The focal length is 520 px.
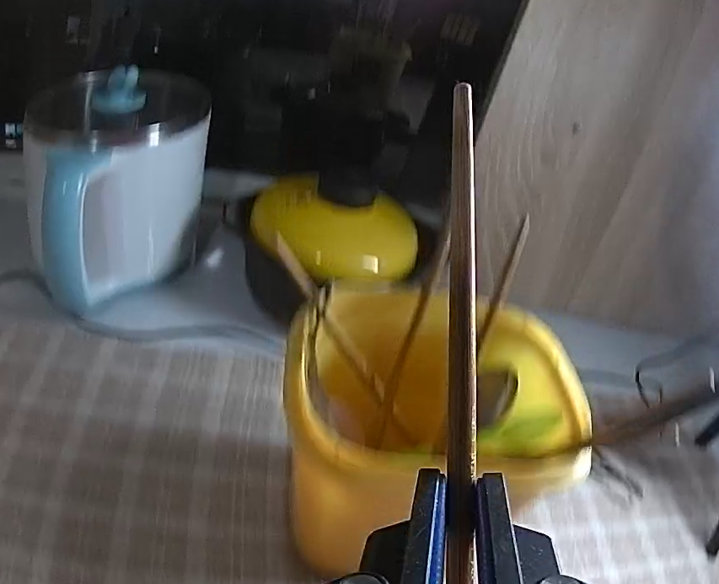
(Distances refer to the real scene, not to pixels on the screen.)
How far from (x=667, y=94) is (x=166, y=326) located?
1.674ft

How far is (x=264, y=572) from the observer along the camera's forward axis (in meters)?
0.269

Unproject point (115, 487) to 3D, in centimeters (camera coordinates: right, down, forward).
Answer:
(-16.0, 11.6, 28.8)

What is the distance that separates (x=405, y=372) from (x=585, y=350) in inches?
12.12

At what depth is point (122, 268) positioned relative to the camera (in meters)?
0.396

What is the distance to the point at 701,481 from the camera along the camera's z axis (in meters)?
0.394

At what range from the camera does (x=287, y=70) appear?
0.517 m

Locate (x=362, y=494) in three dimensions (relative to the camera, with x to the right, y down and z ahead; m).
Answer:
(-0.001, 0.082, 0.201)

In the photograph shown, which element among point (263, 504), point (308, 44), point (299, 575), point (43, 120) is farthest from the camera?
point (308, 44)

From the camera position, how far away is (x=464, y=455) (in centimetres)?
11.5

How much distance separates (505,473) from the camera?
19.6cm

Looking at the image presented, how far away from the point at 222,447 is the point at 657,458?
38.0 cm

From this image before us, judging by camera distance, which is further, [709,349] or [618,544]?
[709,349]

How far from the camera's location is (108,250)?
37.8cm

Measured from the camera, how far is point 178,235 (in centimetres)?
43.1

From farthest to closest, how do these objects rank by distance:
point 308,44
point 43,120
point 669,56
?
point 308,44 > point 669,56 > point 43,120

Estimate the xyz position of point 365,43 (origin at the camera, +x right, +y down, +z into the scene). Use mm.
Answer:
(-3, -260, 501)

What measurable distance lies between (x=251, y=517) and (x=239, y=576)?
4.1 centimetres

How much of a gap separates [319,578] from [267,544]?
38 millimetres

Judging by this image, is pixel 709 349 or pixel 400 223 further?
pixel 709 349

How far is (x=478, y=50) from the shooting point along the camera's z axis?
19.85 inches

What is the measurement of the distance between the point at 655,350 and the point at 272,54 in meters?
0.559

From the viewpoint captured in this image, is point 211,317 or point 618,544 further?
point 211,317
